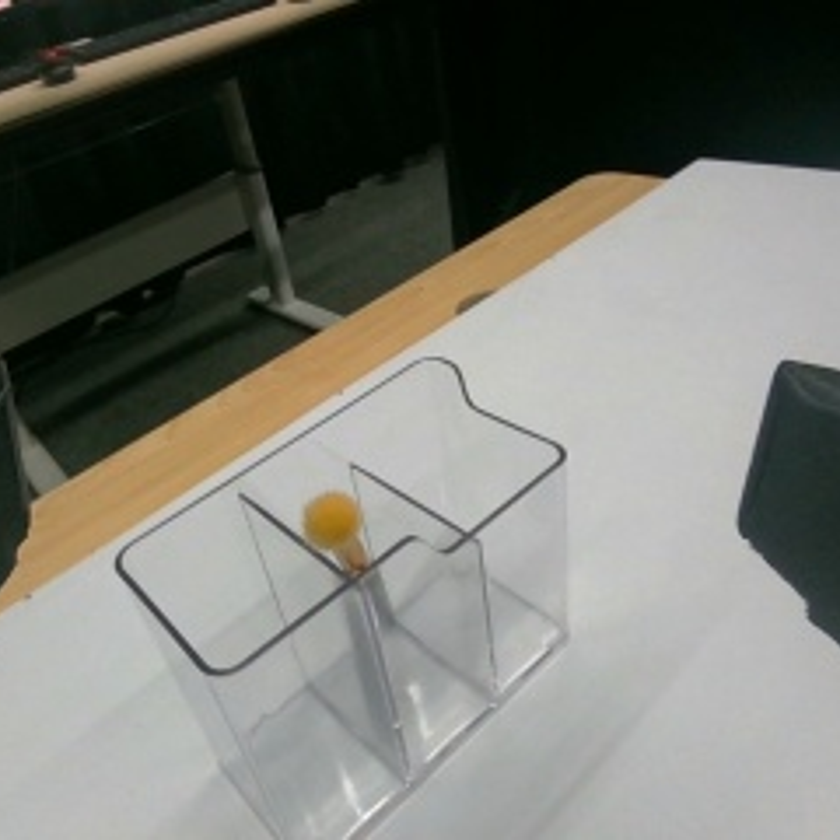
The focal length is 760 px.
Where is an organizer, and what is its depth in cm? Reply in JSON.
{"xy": [348, 670], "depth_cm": 19.9}
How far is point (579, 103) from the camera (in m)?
1.232
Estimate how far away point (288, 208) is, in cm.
245.5
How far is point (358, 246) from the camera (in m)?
2.279
